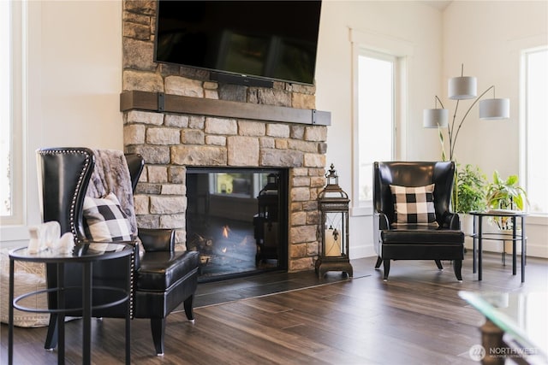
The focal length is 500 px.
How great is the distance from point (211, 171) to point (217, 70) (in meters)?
0.81

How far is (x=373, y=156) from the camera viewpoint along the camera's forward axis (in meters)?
5.62

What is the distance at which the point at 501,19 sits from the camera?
572 centimetres

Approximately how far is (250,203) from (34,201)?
1.74 metres

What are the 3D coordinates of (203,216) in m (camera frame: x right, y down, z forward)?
(-0.58, 0.28, 4.08)

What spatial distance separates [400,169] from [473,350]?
2531 mm

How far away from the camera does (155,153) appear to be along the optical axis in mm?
3670

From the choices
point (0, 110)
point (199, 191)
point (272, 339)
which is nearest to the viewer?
point (272, 339)

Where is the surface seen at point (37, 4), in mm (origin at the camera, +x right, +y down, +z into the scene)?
(-1566, -1178, 3307)

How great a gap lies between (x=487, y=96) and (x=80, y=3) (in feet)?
14.9

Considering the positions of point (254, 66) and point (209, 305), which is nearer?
point (209, 305)

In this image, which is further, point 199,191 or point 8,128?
point 199,191

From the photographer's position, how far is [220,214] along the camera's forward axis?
13.7 feet

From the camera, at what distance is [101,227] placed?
2.70 metres

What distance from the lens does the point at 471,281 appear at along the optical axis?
4125 mm

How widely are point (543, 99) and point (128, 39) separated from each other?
443 centimetres

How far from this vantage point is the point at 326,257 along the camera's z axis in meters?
4.28

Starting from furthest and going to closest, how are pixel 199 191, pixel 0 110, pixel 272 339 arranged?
1. pixel 199 191
2. pixel 0 110
3. pixel 272 339

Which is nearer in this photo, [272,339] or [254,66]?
[272,339]

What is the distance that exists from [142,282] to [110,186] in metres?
0.78

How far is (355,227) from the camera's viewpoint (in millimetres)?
5246

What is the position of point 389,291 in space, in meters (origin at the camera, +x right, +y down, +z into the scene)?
(0.87, 0.82, 3.76)

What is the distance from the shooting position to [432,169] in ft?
15.6
